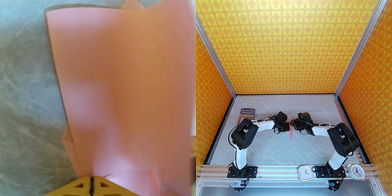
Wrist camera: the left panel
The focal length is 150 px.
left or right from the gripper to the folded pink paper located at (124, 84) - right
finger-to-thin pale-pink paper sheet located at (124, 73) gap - 7 centimetres
